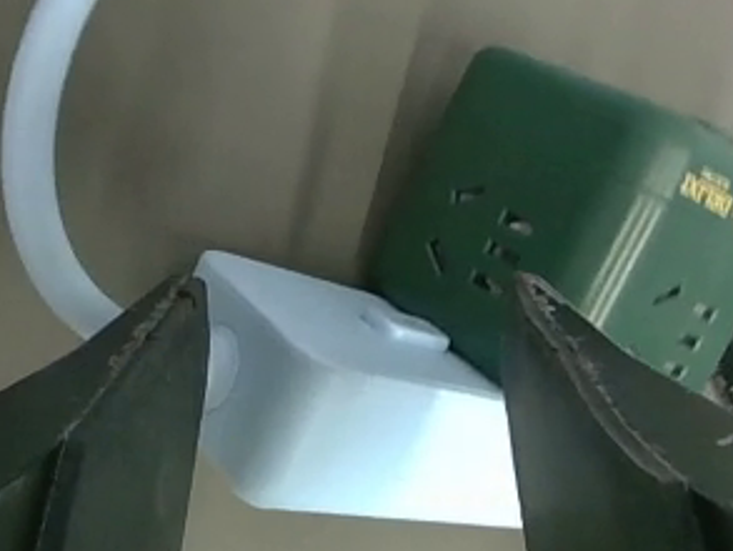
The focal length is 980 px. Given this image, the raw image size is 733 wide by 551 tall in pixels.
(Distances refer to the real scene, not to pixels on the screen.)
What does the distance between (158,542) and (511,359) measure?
0.174 feet

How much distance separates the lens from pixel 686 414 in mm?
94

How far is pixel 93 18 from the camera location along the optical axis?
0.164 meters

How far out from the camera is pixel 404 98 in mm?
214

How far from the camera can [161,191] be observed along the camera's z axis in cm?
17.8

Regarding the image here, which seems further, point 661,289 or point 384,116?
point 384,116

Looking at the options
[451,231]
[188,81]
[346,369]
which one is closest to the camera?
[346,369]

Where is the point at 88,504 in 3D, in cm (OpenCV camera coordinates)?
(-2.5, 2.0, 8.9)

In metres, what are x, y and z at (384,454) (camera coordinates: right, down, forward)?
(0.003, 0.029, 0.166)

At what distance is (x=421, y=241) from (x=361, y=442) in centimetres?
5.7

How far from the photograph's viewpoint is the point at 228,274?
16.5 centimetres

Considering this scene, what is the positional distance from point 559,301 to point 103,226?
0.083 meters

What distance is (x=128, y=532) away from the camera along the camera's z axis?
10.3cm

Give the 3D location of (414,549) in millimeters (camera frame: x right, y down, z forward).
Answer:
(11, 64, 238)

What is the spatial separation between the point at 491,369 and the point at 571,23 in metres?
0.109

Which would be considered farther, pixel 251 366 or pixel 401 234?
pixel 401 234

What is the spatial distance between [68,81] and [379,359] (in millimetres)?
71

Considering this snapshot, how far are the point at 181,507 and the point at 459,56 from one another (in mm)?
131

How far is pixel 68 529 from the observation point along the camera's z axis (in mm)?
83

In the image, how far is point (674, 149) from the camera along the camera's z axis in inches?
6.90

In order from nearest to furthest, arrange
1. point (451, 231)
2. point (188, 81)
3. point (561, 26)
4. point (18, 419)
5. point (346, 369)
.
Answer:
point (18, 419) < point (346, 369) < point (188, 81) < point (451, 231) < point (561, 26)

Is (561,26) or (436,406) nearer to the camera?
(436,406)

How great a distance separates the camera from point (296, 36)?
19.3cm
